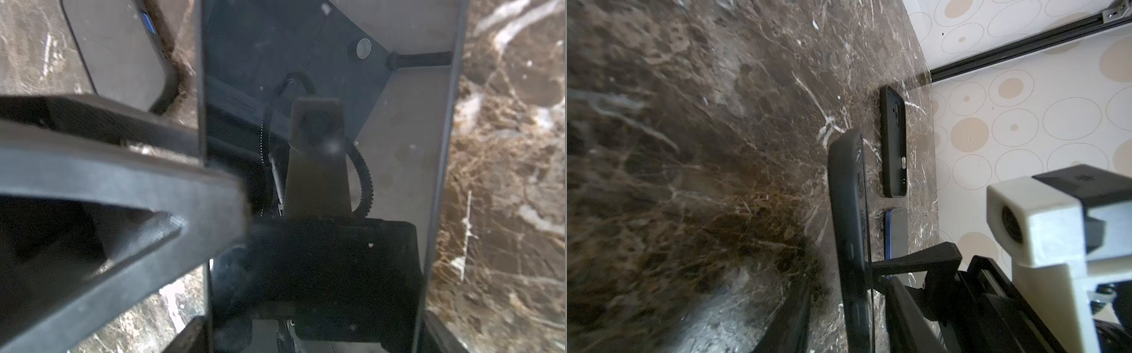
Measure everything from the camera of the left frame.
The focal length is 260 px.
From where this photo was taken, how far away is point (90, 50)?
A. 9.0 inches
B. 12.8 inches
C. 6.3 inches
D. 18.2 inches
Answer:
A
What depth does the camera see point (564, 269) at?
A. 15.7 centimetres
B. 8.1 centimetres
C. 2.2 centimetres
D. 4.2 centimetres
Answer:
B
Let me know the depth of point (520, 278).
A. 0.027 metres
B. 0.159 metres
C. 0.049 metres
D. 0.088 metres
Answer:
D
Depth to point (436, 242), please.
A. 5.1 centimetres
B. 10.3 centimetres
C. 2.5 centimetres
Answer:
B
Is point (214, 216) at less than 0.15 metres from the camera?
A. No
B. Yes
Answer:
B
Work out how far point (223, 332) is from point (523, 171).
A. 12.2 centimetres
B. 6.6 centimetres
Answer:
A
